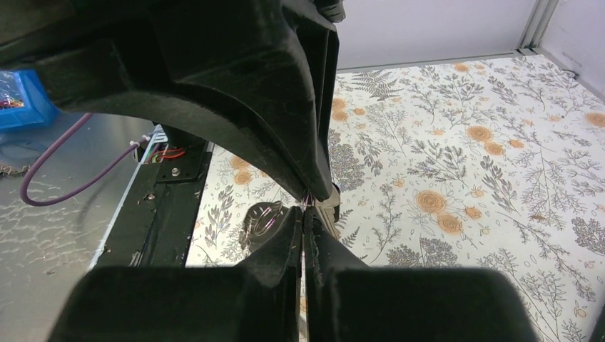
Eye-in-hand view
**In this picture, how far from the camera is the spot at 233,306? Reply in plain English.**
The spot at 233,306 has a depth from the camera of 3.1 centimeters.

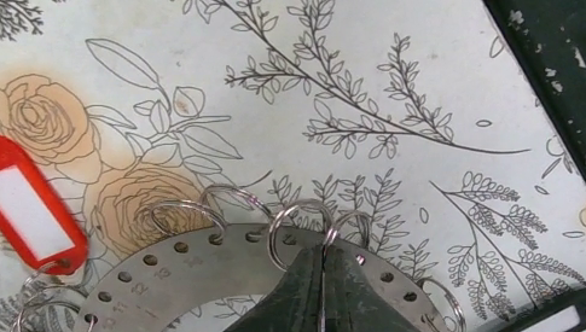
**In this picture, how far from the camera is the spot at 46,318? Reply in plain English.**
The spot at 46,318 has a depth from the camera of 18.5 centimeters.

